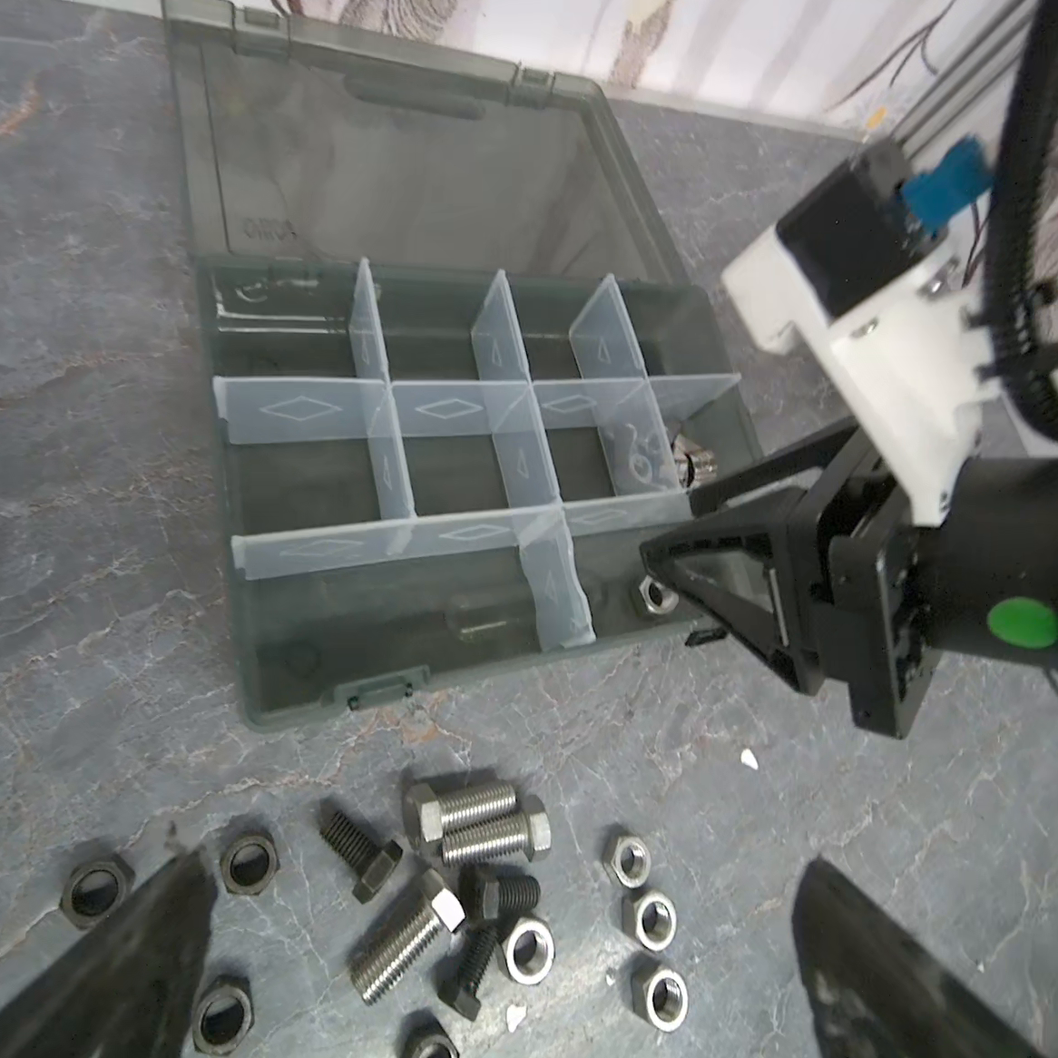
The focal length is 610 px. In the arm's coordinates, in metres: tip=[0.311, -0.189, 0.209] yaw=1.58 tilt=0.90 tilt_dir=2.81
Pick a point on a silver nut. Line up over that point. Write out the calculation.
Silver nut: pixel (649, 913)
Where the gripper would land: (326, 823)
Gap right in the image ≈ 0.164 m
Gap up in the image ≈ -0.043 m
Image right, in the arm's axes = (cos(yaw), sin(yaw)) = (cos(1.58), sin(1.58)) = (-0.009, 1.000)
Image up, in the arm's axes = (-sin(yaw), cos(yaw)) = (-1.000, -0.009)
Move = gap right · image right + gap up · image up = 0.164 · (-0.009, 1.000) + (-0.043) · (-1.000, -0.009) = (0.042, 0.164) m
New position = tip + move = (0.311, -0.189) + (0.042, 0.164) = (0.353, -0.025) m
Length of the move = √(0.042² + 0.164²) = 0.169 m
Lined up to begin with (within 0.02 m)? 0.169 ≥ 0.02, so no
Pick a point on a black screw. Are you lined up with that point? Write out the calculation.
Black screw: pixel (370, 859)
Where the gripper would land: (326, 823)
Gap right in the image ≈ 0.019 m
Gap up in the image ≈ -0.013 m
Image right, in the arm's axes = (cos(yaw), sin(yaw)) = (cos(1.58), sin(1.58)) = (-0.009, 1.000)
Image up, in the arm's axes = (-sin(yaw), cos(yaw)) = (-1.000, -0.009)
Move = gap right · image right + gap up · image up = 0.019 · (-0.009, 1.000) + (-0.013) · (-1.000, -0.009) = (0.013, 0.019) m
New position = tip + move = (0.311, -0.189) + (0.013, 0.019) = (0.324, -0.170) m
Length of the move = √(0.013² + 0.019²) = 0.023 m
Lined up (within 0.02 m)? 0.023 ≥ 0.02, so no
